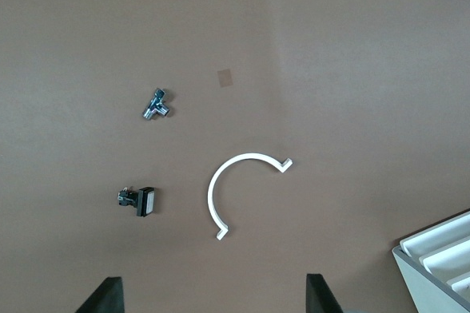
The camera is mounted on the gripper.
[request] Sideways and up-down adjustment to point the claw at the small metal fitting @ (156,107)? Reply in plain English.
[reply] 5 inches left and 5 inches up, roughly.
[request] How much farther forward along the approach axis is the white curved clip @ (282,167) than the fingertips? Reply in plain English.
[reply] 16 inches ahead.
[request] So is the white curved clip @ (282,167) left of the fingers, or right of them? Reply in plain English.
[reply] Right.
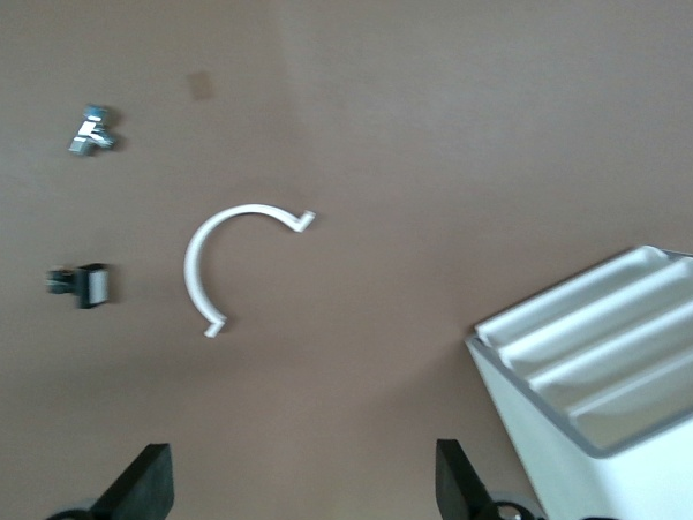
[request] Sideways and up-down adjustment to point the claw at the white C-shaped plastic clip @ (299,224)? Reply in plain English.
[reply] 1 inch left and 4 inches up, roughly.
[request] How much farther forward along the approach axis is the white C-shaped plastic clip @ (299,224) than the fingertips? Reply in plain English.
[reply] 15 inches ahead.
